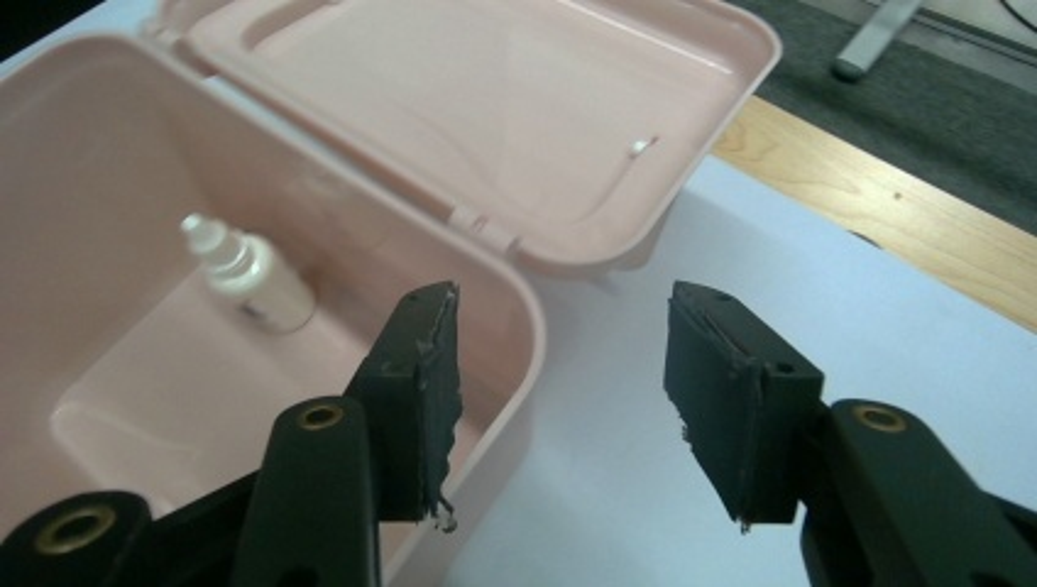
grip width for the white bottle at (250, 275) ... 3.0 cm
